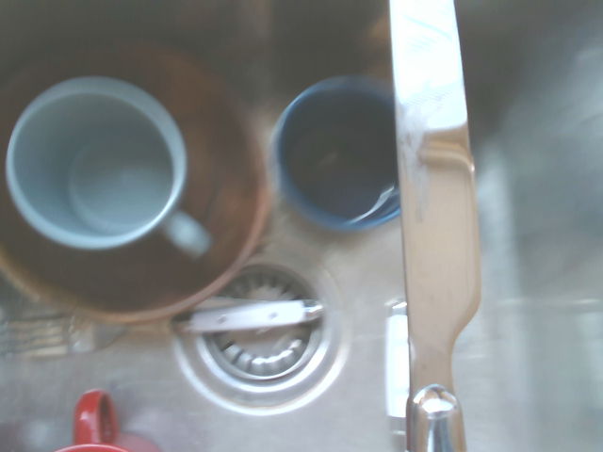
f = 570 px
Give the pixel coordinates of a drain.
(255, 344)
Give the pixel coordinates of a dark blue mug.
(334, 155)
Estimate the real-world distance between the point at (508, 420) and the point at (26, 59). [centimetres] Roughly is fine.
42 cm
